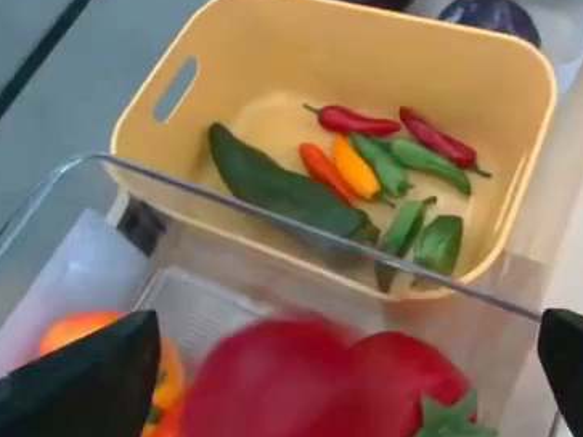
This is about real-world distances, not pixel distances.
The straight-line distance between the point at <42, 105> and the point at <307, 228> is 161.8 cm.
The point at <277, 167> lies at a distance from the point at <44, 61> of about 169.4 cm.
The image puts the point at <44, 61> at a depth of 173.0 cm.
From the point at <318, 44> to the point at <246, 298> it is 15.9 cm.
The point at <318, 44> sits 32.1 cm from the camera.
